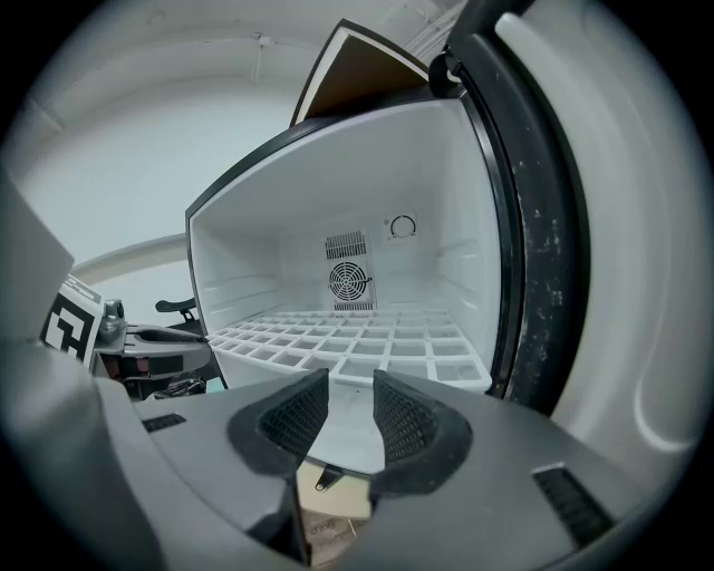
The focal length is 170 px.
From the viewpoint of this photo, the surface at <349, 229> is 0.33 meters away.
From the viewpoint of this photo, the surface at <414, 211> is 0.28 meters away.
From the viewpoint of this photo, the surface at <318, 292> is 0.37 meters away.
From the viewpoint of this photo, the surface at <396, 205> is 0.29 meters away.
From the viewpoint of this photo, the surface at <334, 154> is 0.14 meters away.
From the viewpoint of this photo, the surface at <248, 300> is 0.30 meters away.
